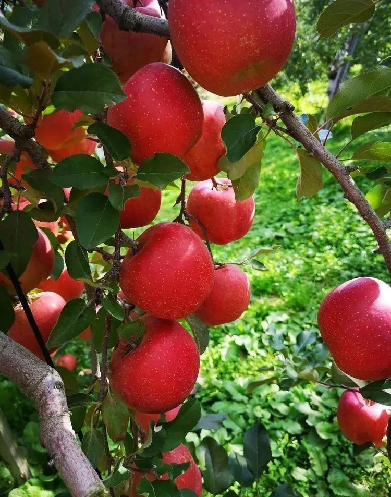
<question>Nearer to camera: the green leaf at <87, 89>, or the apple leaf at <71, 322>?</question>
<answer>the green leaf</answer>
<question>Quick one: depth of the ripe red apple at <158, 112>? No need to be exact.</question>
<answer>~64 centimetres</answer>
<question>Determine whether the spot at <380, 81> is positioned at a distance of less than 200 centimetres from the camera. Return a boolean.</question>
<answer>true</answer>
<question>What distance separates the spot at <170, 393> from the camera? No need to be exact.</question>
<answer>~69 centimetres</answer>
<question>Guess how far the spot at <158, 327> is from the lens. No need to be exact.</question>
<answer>~71 centimetres</answer>
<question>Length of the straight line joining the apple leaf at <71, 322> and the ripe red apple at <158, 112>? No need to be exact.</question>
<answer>~21 centimetres</answer>
